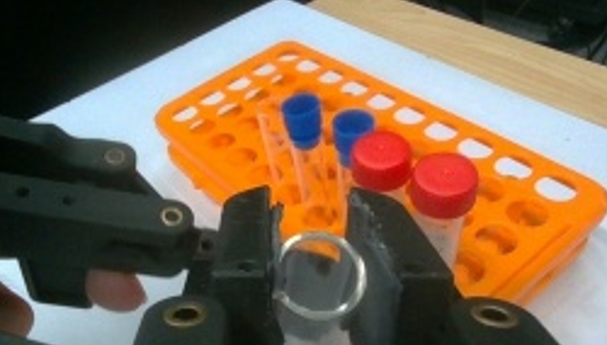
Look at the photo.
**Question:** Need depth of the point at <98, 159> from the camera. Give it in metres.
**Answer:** The point at <98, 159> sits about 0.122 metres away.

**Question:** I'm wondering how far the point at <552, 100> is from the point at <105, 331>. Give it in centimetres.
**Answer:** That's roughly 35.9 centimetres.

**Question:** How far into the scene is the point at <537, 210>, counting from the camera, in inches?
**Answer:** I'd say 10.0 inches.

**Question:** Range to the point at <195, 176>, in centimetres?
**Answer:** About 34.0 centimetres.

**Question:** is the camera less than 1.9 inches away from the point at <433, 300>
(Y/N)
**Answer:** N

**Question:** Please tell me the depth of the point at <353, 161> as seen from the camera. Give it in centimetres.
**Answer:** Maybe 18.6 centimetres.

